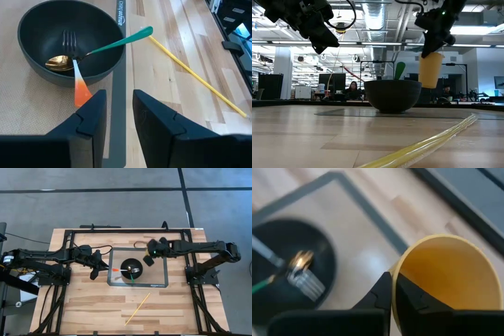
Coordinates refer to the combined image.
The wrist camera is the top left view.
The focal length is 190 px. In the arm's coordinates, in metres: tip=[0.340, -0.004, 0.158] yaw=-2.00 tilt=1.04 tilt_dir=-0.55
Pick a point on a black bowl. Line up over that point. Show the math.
Black bowl: pixel (32, 17)
Spot straight below the gripper: (84, 163)
Gap right in the picture: about -0.101 m
Gap up in the picture: about 0.176 m
Picture right, in the arm's axes = (cos(yaw), sin(yaw)) = (cos(-2.00), sin(-2.00)) = (-0.416, -0.909)
Picture up, in the arm's axes = (-sin(yaw), cos(yaw)) = (0.909, -0.416)
Move = gap right * picture right + gap up * picture up = -0.101 * (-0.416, -0.909) + 0.176 * (0.909, -0.416) = (0.202, 0.019) m
Target = tip + move = (0.340, -0.004) + (0.202, 0.019) = (0.542, 0.015) m
Length of the move = sqrt(0.202^2 + 0.019^2) = 0.203 m
Already lined up (within 0.02 m)? 0.203 >= 0.02, so no
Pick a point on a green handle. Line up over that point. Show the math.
Green handle: pixel (119, 42)
Spot straight below the gripper: (84, 163)
Gap right in the picture: about 0.031 m
Gap up in the picture: about 0.147 m
Picture right, in the arm's axes = (cos(yaw), sin(yaw)) = (cos(-2.00), sin(-2.00)) = (-0.416, -0.909)
Picture up, in the arm's axes = (-sin(yaw), cos(yaw)) = (0.909, -0.416)
Move = gap right * picture right + gap up * picture up = 0.031 * (-0.416, -0.909) + 0.147 * (0.909, -0.416) = (0.121, -0.089) m
Target = tip + move = (0.340, -0.004) + (0.121, -0.089) = (0.461, -0.093) m
Length of the move = sqrt(0.121^2 + (-0.089)^2) = 0.150 m
Already lined up (within 0.02 m)? 0.150 >= 0.02, so no
